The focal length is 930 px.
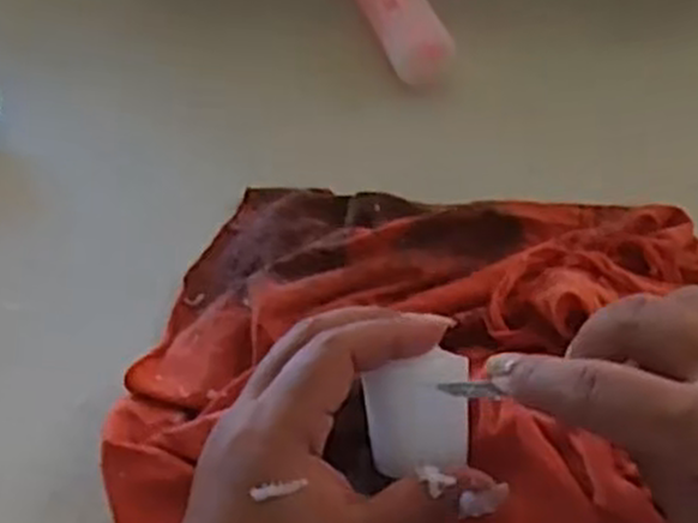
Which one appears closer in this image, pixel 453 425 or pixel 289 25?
pixel 453 425

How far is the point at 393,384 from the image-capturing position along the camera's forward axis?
32.7 centimetres

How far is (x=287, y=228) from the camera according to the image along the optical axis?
42.9 cm

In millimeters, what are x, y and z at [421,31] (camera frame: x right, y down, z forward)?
(39, -124, 497)

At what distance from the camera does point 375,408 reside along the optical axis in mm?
330

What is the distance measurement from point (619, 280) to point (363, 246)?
0.356 ft

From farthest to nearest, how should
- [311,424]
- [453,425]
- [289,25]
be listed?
[289,25]
[453,425]
[311,424]

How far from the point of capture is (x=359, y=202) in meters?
0.424

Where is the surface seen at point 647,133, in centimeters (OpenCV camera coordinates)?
(15.7, -6.7, 48.4)

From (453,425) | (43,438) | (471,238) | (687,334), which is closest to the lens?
(687,334)

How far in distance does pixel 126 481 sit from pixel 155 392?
39 millimetres

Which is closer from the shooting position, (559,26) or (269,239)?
(269,239)

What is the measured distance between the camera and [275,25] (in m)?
0.562

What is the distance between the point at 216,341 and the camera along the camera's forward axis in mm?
388

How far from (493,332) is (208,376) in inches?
4.63

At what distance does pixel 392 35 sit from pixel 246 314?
0.634 feet

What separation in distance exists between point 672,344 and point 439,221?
0.543ft

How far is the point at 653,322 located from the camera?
10.58 inches

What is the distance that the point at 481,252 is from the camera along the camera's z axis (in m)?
0.424

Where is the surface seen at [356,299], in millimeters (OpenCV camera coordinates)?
(3, 16, 396)

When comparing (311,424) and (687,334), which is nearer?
(687,334)

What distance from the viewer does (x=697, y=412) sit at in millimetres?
246

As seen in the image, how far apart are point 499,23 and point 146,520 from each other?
352 mm
